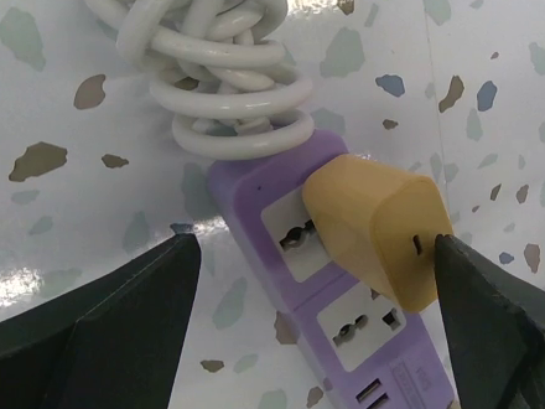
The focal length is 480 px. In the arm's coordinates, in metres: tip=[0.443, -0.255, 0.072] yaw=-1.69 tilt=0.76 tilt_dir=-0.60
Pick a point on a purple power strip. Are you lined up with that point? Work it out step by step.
Purple power strip: at (392, 394)
Going straight down, the gripper lands at: (284, 217)
Gap right in the image ≈ 0.049 m
Gap up in the image ≈ -0.089 m
Image right, in the arm's axes = (cos(yaw), sin(yaw)) = (cos(-1.69), sin(-1.69)) = (-0.119, -0.993)
Image up, in the arm's axes = (-sin(yaw), cos(yaw)) = (0.993, -0.119)
Move = gap right × image right + gap up × image up = 0.049 × (-0.119, -0.993) + (-0.089) × (0.993, -0.119) = (-0.094, -0.038) m
Target = tip + move = (0.443, -0.255) + (-0.094, -0.038) = (0.349, -0.293) m
Length of the move = √((-0.094)² + (-0.038)²) = 0.101 m
Lined up (within 0.02 m)? 0.101 ≥ 0.02, so no
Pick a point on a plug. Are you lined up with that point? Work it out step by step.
Plug: at (378, 215)
Going straight down, the gripper lands at: (284, 217)
Gap right in the image ≈ 0.013 m
Gap up in the image ≈ 0.012 m
Image right, in the arm's axes = (cos(yaw), sin(yaw)) = (cos(-1.69), sin(-1.69)) = (-0.119, -0.993)
Image up, in the arm's axes = (-sin(yaw), cos(yaw)) = (0.993, -0.119)
Move = gap right × image right + gap up × image up = 0.013 × (-0.119, -0.993) + 0.012 × (0.993, -0.119) = (0.010, -0.014) m
Target = tip + move = (0.443, -0.255) + (0.010, -0.014) = (0.453, -0.269) m
Length of the move = √(0.010² + (-0.014)²) = 0.017 m
Lined up (within 0.02 m)? 0.017 < 0.02, so yes
